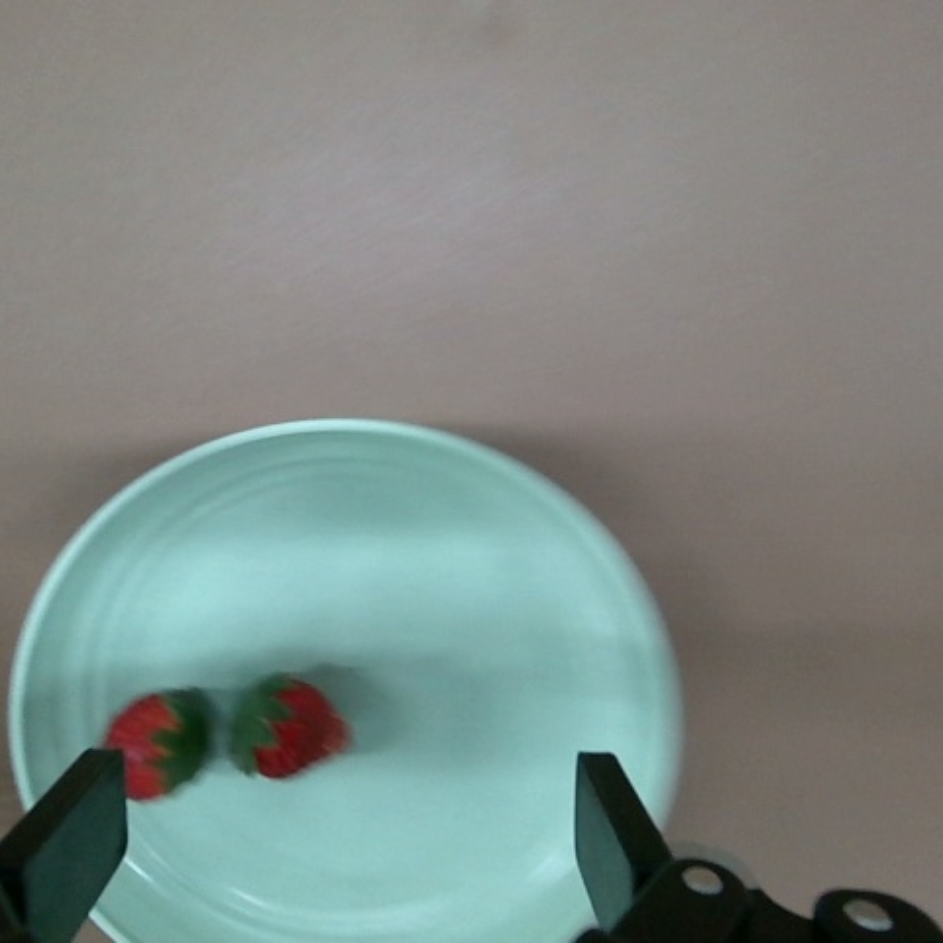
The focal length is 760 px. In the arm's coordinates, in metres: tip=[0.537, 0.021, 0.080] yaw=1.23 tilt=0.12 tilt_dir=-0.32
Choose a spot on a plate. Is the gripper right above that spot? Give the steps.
Plate: pixel (397, 564)
Where the gripper would land: (368, 622)
Offset right in the picture ~ 0.010 m
Offset up in the picture ~ 0.019 m
Picture right, in the arm's axes = (cos(yaw), sin(yaw)) = (cos(1.23), sin(1.23)) = (0.334, 0.942)
Picture up, in the arm's axes = (-sin(yaw), cos(yaw)) = (-0.942, 0.334)
Move = offset right * picture right + offset up * picture up = 0.010 * (0.334, 0.942) + 0.019 * (-0.942, 0.334) = (-0.015, 0.016) m
New position = tip + move = (0.537, 0.021) + (-0.015, 0.016) = (0.522, 0.037) m
Length of the move = sqrt((-0.015)**2 + 0.016**2) = 0.022 m
Lined up (within 0.02 m)? 0.022 >= 0.02, so no
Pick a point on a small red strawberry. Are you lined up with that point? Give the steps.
Small red strawberry: pixel (287, 727)
Where the gripper would land: (368, 622)
Offset right in the picture ~ -0.024 m
Offset up in the picture ~ -0.027 m
Picture right, in the arm's axes = (cos(yaw), sin(yaw)) = (cos(1.23), sin(1.23)) = (0.334, 0.942)
Picture up, in the arm's axes = (-sin(yaw), cos(yaw)) = (-0.942, 0.334)
Move = offset right * picture right + offset up * picture up = -0.024 * (0.334, 0.942) + (-0.027) * (-0.942, 0.334) = (0.017, -0.032) m
New position = tip + move = (0.537, 0.021) + (0.017, -0.032) = (0.554, -0.011) m
Length of the move = sqrt(0.017**2 + (-0.032)**2) = 0.036 m
Lined up (within 0.02 m)? 0.036 >= 0.02, so no
